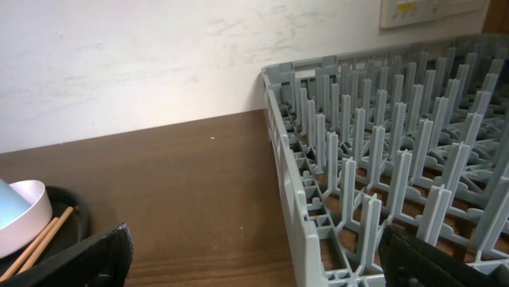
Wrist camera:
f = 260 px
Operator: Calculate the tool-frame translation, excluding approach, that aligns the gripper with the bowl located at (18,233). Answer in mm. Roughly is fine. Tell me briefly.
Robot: The gripper should go 288 millimetres left and 161 millimetres down.
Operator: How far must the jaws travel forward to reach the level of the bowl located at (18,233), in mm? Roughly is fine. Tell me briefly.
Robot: 165 millimetres forward.
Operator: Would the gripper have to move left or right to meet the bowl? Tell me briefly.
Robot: Going by the photo, left.
